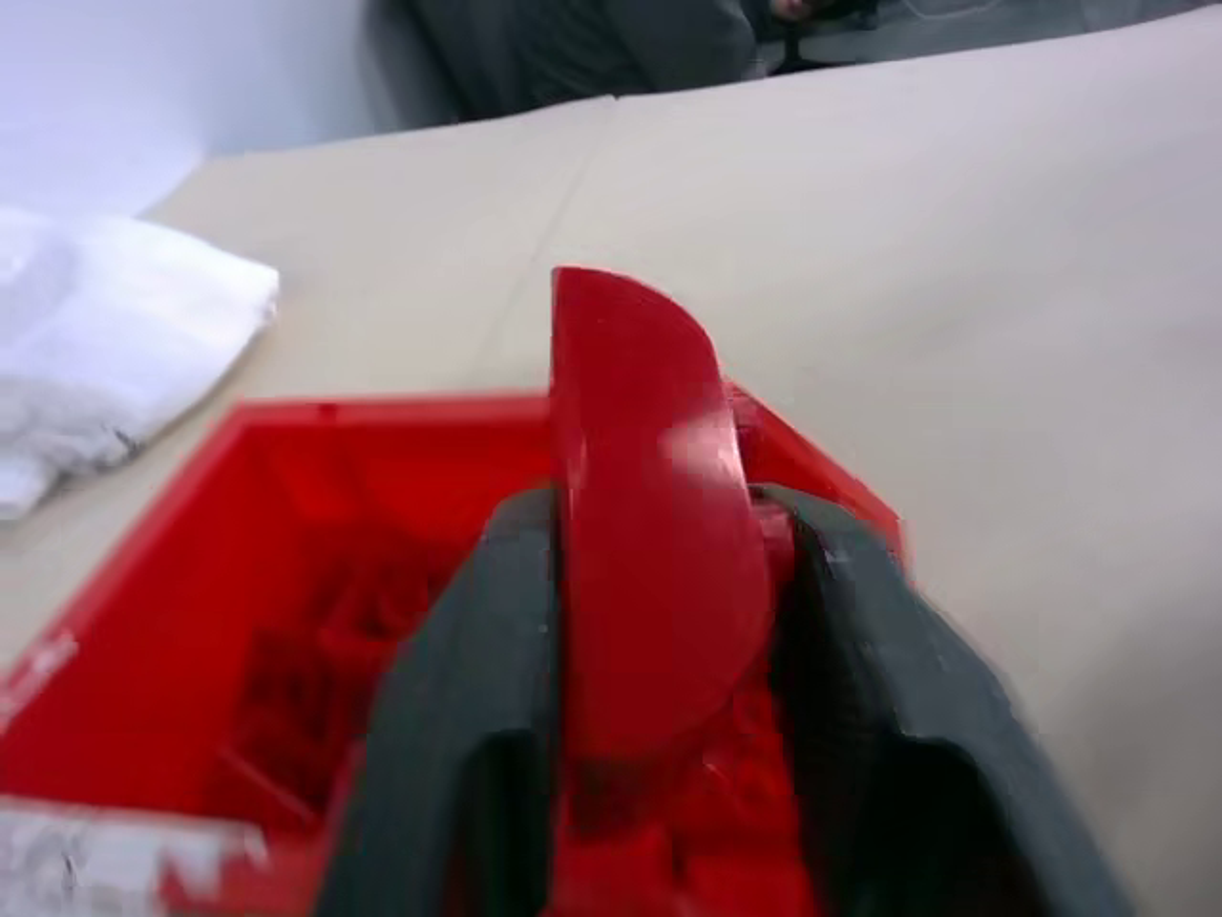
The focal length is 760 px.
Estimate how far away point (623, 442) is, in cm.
7.9
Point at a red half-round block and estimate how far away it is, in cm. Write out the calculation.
Position in the image: (638, 535)
Edge pixels: (563, 521), (757, 512)
Apparent size = √((757 - 563)² + (521 - 512)²) = 194 px
True size ≈ 1.9 cm
Distance = focal length · true size / apparent size = 760 · 1.9 / 194 = 7.4 cm
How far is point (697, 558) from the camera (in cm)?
6.9
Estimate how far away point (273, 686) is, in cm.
21.2
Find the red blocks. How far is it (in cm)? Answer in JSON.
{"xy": [289, 709], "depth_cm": 20.6}
